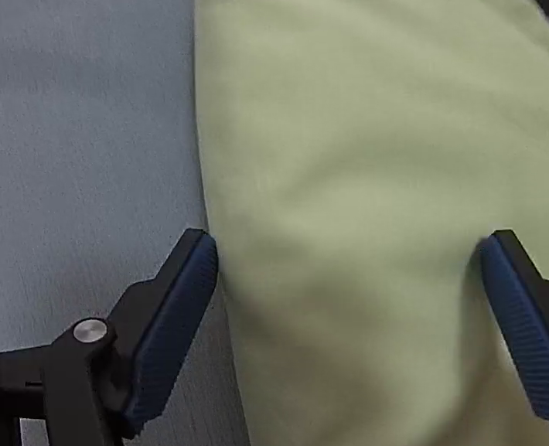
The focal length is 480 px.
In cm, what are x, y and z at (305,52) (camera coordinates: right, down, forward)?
(0.9, -5.4, 14.4)

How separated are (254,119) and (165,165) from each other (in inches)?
1.58

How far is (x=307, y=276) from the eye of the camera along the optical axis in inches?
4.96

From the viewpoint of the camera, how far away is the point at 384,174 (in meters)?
0.136

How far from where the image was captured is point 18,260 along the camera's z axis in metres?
0.140

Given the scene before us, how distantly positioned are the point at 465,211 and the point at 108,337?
4.25 inches

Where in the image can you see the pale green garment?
(404, 95)

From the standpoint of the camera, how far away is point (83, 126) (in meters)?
0.157

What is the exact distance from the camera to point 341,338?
123 millimetres

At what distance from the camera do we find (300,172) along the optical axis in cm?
13.2

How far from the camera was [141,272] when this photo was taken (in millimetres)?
148

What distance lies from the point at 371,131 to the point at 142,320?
0.282 ft

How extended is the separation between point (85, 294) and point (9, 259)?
0.028 metres

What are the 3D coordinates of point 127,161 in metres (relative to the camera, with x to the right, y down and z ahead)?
(-0.051, -0.019, 0.157)

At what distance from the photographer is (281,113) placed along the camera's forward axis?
0.137 metres
